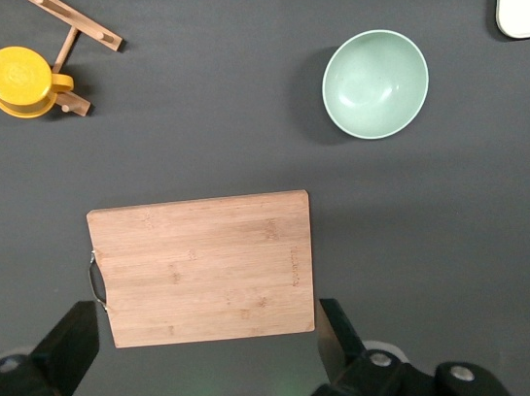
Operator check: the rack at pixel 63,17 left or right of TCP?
left
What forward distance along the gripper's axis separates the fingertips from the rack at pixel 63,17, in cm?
32.3
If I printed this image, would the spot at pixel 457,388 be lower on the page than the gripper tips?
yes
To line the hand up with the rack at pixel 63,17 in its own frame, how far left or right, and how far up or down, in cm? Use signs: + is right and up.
(-20.0, 23.9)
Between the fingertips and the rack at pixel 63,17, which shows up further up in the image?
the rack at pixel 63,17
